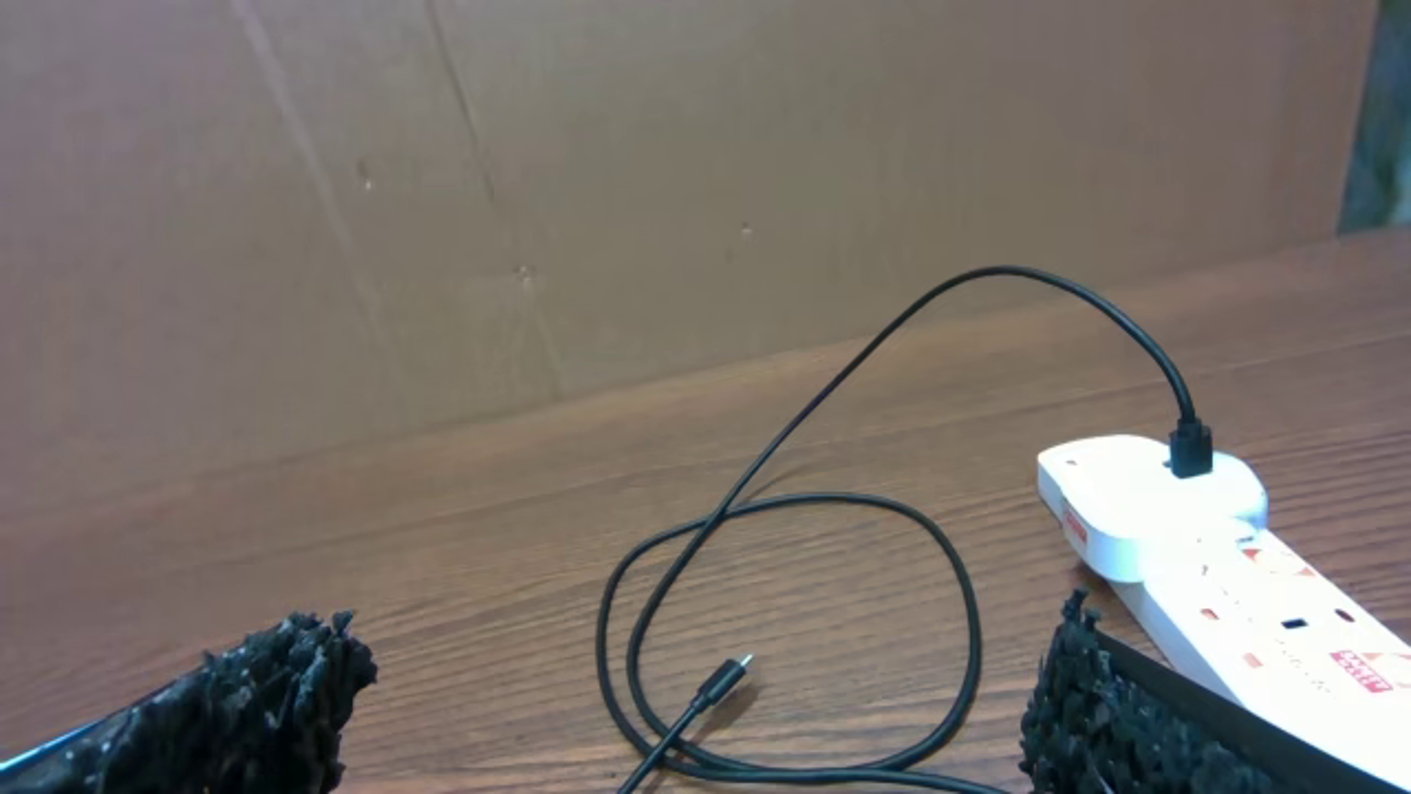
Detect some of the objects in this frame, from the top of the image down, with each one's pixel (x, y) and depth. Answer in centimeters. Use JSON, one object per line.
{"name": "brown cardboard panel", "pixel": [373, 93], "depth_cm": 55.5}
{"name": "brown cardboard panel", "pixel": [691, 184], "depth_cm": 57.7}
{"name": "brown cardboard panel", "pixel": [177, 296], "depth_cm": 62.8}
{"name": "black USB cable", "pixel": [1191, 442], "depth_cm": 27.5}
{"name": "white power strip", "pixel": [1198, 565], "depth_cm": 27.7}
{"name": "black USB cable", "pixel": [730, 671], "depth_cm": 30.5}

